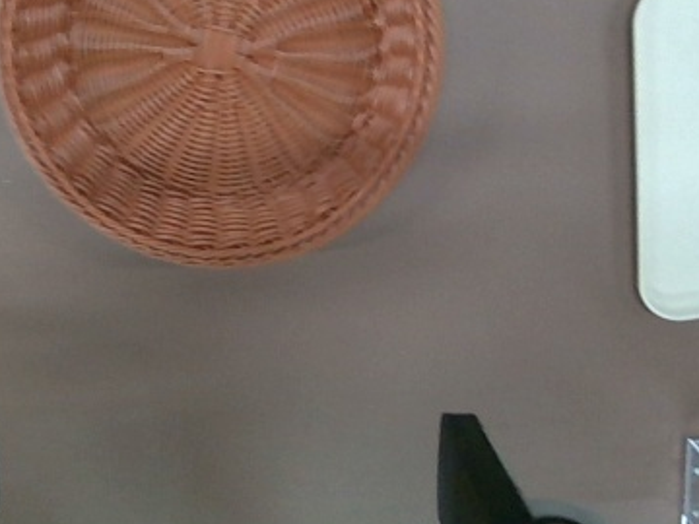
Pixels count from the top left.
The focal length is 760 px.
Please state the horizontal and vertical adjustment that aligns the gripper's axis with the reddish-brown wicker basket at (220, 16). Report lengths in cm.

2.7 left, 10.6 up

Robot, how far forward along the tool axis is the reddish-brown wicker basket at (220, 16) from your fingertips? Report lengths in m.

0.386

